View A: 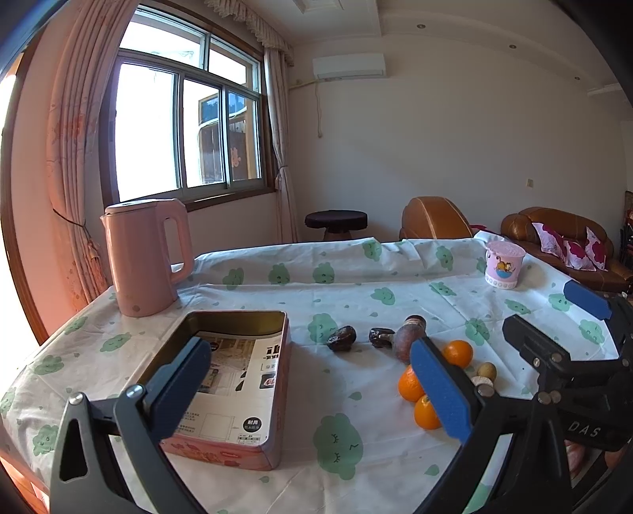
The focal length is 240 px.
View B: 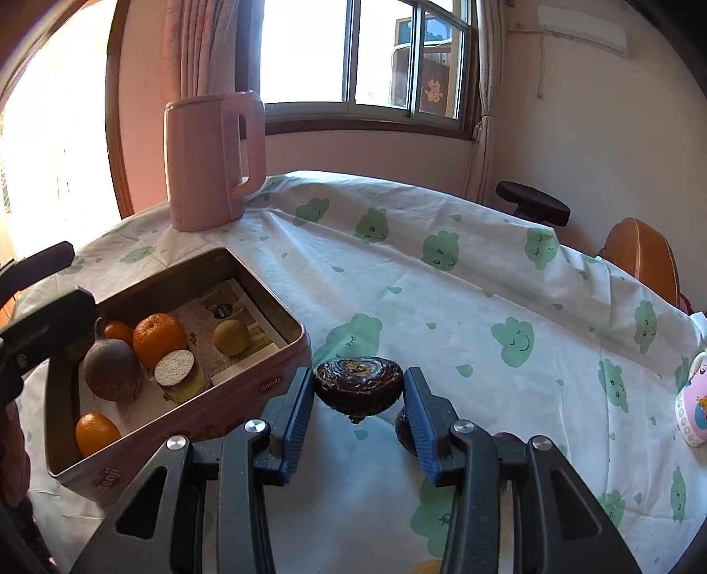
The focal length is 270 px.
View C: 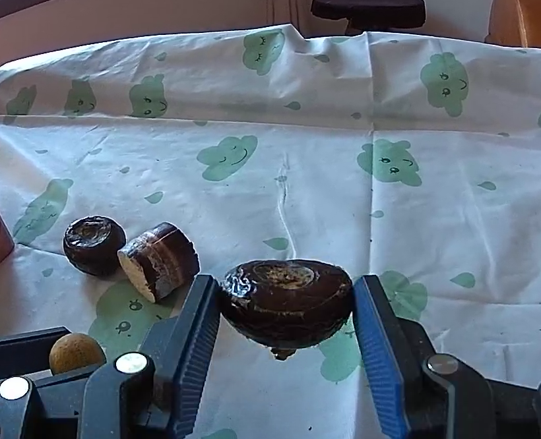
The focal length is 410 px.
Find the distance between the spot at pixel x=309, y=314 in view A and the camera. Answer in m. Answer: around 0.38 m
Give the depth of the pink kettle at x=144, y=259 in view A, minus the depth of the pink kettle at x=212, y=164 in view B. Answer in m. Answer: 0.06 m
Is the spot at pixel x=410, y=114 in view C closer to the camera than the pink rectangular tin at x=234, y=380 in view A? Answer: no
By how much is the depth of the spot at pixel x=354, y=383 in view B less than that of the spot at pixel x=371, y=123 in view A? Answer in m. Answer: 2.06 m
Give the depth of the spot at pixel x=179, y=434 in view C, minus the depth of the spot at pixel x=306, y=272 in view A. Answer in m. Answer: -0.43 m
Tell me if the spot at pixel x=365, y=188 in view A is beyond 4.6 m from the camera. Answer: no
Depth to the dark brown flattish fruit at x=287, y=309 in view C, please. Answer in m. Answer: around 0.11 m
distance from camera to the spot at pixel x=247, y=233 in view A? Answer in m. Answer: around 2.01 m
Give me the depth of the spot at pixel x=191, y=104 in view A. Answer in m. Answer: around 1.29 m
